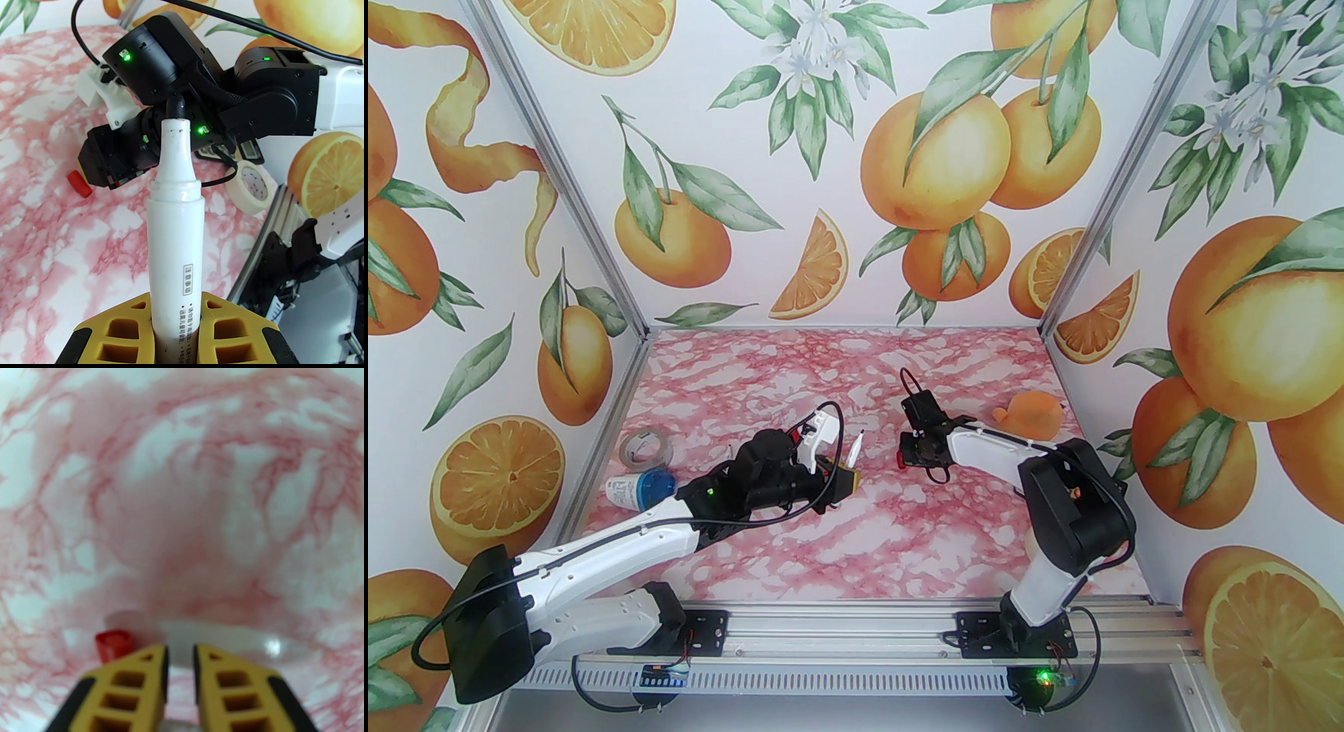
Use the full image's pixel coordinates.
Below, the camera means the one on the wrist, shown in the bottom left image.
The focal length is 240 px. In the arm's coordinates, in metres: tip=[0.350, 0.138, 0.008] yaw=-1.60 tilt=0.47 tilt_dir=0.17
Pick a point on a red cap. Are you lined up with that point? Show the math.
Red cap: pixel (114, 643)
Going straight down, the gripper lands at: (189, 648)
Gap right in the picture ≈ -0.030 m
Gap up in the picture ≈ 0.005 m
Picture right, in the arm's axes = (cos(yaw), sin(yaw)) = (cos(-1.60), sin(-1.60)) = (-0.029, -1.000)
Picture up, in the arm's axes = (-sin(yaw), cos(yaw)) = (1.000, -0.029)
Move = gap right × picture right + gap up × picture up = -0.030 × (-0.029, -1.000) + 0.005 × (1.000, -0.029) = (0.006, 0.030) m
Target = tip + move = (0.350, 0.138) + (0.006, 0.030) = (0.356, 0.168) m
Length of the move = √(0.006² + 0.030²) = 0.031 m
Lined up (within 0.02 m)? 0.031 ≥ 0.02, so no
